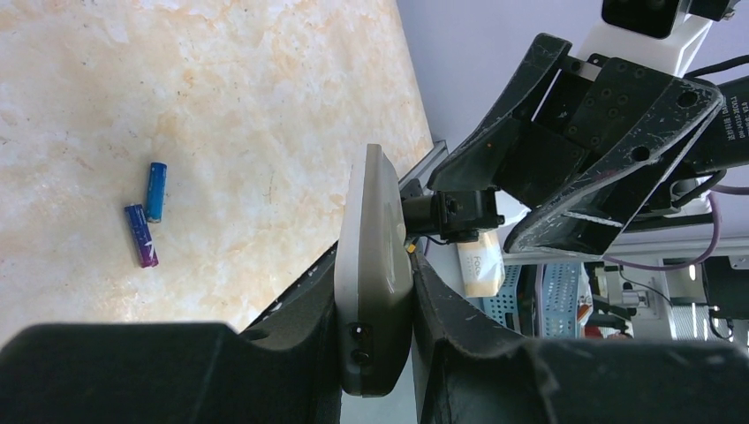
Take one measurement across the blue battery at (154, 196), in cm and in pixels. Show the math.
Actual size ~ 4.3 cm
Edge pixels: (152, 222), (159, 162)
Apparent size = sqrt((159 - 152)**2 + (222 - 162)**2) = 60 px
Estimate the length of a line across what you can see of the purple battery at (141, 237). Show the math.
Actual size ~ 4.3 cm
Edge pixels: (132, 205), (151, 267)
Apparent size = sqrt((151 - 132)**2 + (267 - 205)**2) = 65 px
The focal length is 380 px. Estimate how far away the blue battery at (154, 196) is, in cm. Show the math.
Depth = focal length * actual size / apparent size = 380 * 4.3 / 60 = 27.2 cm
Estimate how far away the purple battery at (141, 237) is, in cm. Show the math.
Depth = focal length * actual size / apparent size = 380 * 4.3 / 65 = 25.1 cm
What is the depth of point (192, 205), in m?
0.30
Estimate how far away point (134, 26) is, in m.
0.27
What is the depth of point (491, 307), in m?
0.92
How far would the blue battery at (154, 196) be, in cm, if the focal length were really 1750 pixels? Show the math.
Depth = focal length * actual size / apparent size = 1750 * 4.3 / 60 = 125.4 cm
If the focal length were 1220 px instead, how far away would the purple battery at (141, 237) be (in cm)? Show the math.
Depth = focal length * actual size / apparent size = 1220 * 4.3 / 65 = 80.7 cm
